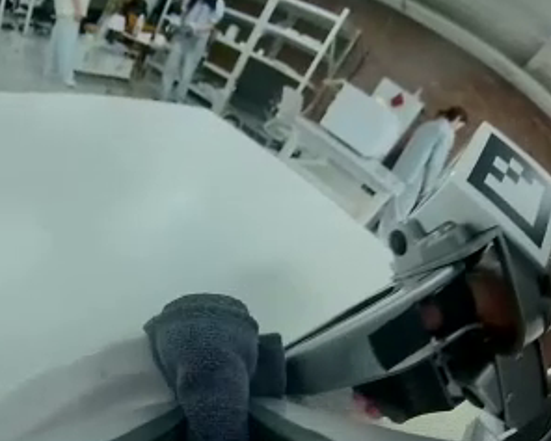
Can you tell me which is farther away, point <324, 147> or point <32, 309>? Point <324, 147>
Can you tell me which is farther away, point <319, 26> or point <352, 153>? Point <319, 26>
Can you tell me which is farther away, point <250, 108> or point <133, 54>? Point <250, 108>
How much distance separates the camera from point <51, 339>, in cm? 11 centimeters
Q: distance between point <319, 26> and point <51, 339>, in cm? 509 centimeters
